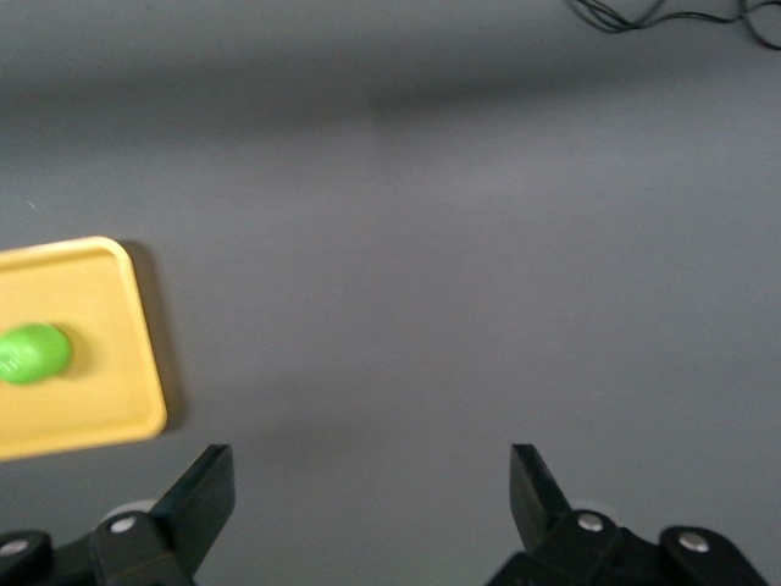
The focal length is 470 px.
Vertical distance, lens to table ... 610 mm.
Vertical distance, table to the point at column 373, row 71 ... 0 mm.
